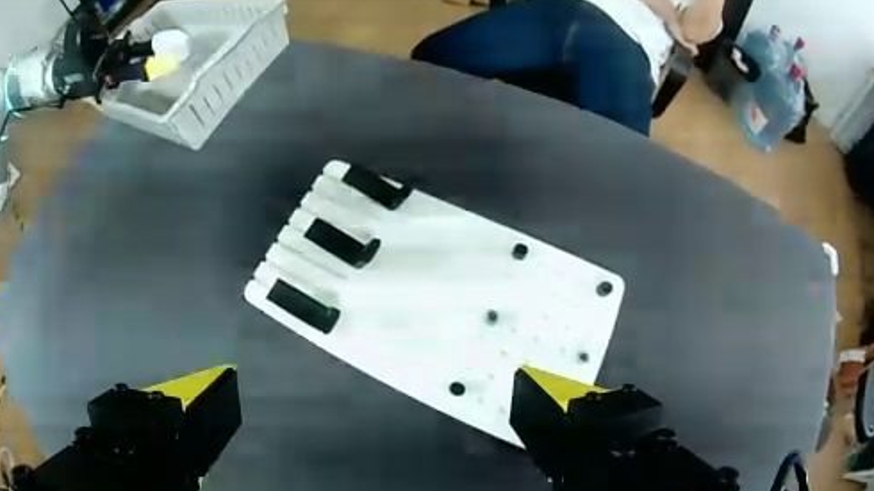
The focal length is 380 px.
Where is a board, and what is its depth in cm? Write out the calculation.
Pixel: (445, 300)
Endpoints: (396, 388), (474, 213)
Size in pixels = √((474 − 396)² + (388 − 213)²) = 192 px
Physical size ≈ 15.9 cm
Distance from the camera = focal length × physical size / size in pixels = 380 × 15.9 / 192 = 31.5 cm
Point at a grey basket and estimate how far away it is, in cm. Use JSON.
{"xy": [222, 49], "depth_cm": 37.4}
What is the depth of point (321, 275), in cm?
31.8
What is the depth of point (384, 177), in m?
0.354
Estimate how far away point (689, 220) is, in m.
0.294
